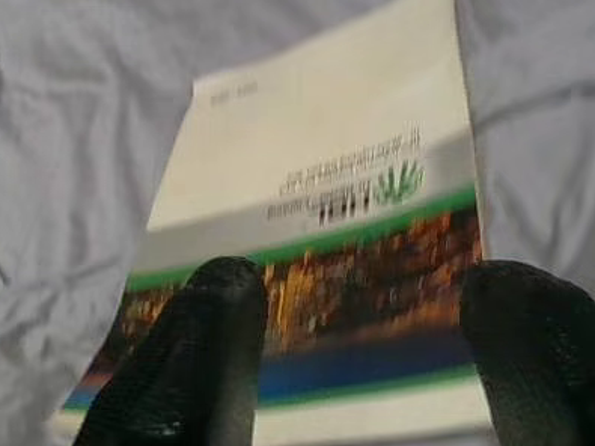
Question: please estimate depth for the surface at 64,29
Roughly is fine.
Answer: 59 centimetres from the camera.

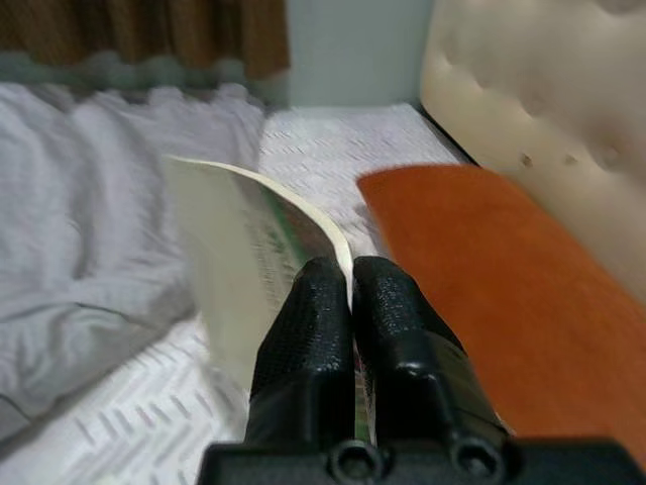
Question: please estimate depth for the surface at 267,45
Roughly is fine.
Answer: 87 centimetres from the camera.

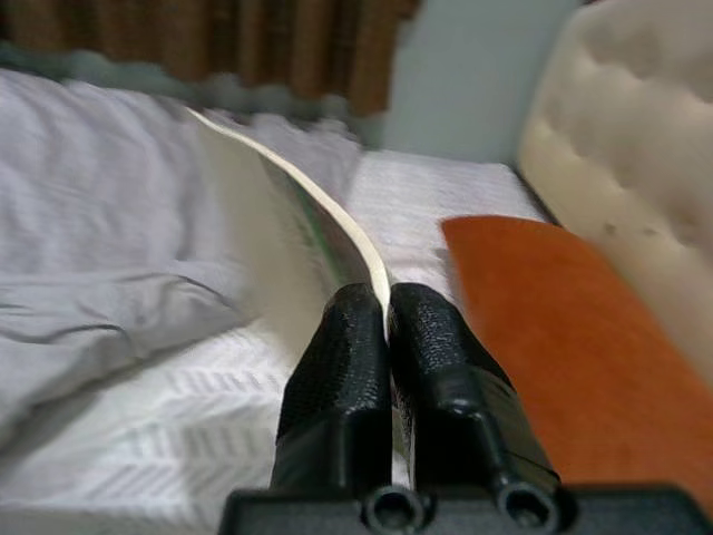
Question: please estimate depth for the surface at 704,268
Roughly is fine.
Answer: 52 centimetres from the camera.

